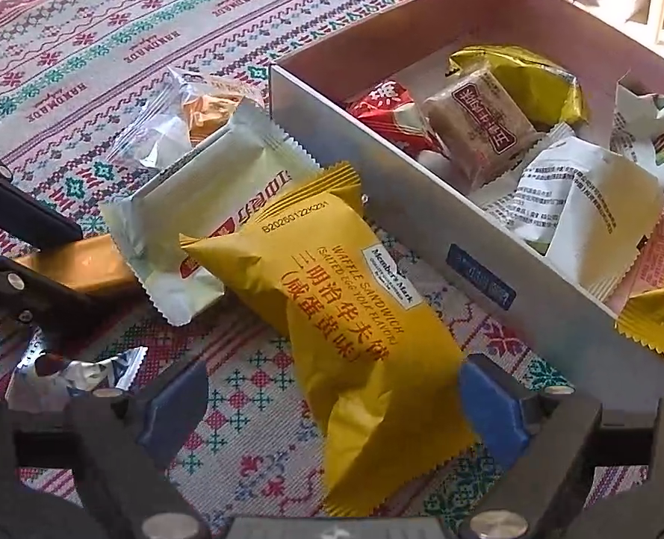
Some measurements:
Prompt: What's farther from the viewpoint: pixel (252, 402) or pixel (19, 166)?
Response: Pixel (19, 166).

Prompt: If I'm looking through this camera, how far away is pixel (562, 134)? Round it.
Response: 0.25 meters.

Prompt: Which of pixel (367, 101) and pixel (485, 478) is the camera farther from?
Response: Pixel (367, 101).

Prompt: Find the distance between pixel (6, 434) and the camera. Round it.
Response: 0.07 meters.

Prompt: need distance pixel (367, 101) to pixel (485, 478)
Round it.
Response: 0.17 meters.

